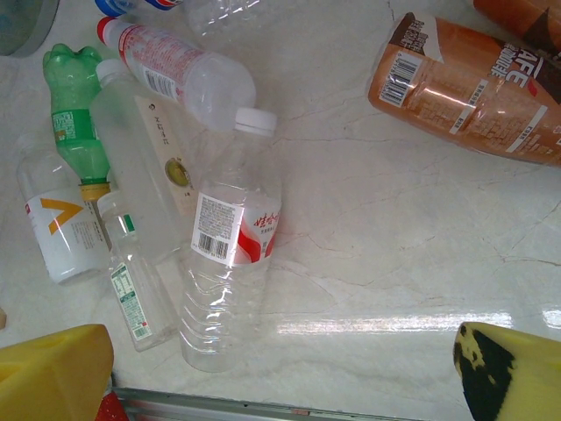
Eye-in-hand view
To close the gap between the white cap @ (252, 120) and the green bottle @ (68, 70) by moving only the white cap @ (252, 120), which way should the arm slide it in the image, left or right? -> Left
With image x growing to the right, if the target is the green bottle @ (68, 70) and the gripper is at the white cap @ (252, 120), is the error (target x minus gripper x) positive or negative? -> Negative
